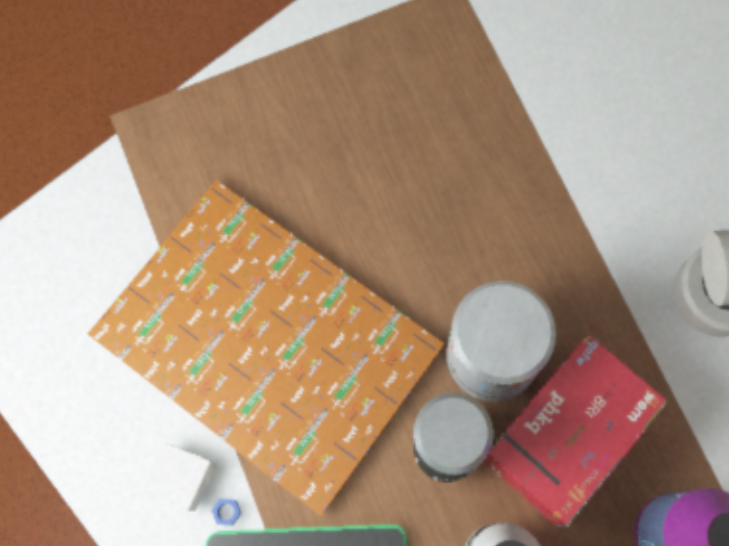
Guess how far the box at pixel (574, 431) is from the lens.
Somewhere near 728 millimeters.
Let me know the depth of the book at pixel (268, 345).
About 806 millimeters from the camera.
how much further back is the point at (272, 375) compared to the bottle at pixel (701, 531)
160 millimeters.
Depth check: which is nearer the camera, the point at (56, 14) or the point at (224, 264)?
That would be the point at (224, 264).
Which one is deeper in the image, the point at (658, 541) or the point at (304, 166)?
I think the point at (304, 166).
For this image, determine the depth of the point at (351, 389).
Depth: 794 millimeters.
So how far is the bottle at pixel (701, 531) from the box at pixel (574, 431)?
Just about 119 millimeters.
